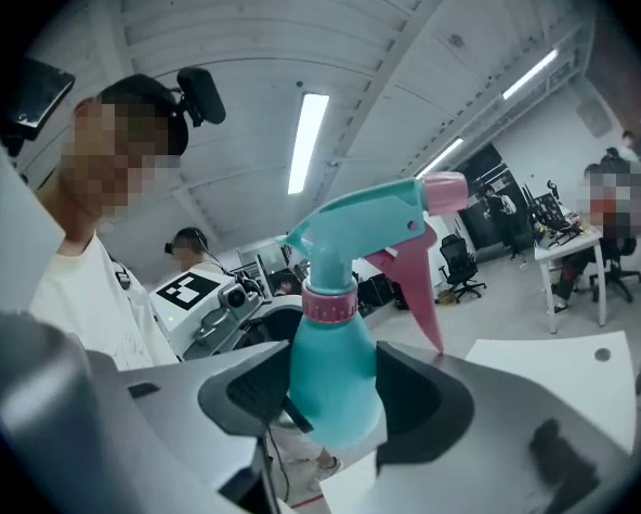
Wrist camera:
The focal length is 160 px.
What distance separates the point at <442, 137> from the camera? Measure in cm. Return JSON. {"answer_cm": 223.9}
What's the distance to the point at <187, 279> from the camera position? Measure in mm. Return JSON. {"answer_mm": 150}
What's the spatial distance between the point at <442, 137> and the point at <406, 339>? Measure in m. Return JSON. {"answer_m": 3.745}
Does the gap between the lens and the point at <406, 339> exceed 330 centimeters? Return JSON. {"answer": false}
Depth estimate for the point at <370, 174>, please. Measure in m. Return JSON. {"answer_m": 3.020}
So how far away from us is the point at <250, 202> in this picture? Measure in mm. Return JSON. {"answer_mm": 2437}
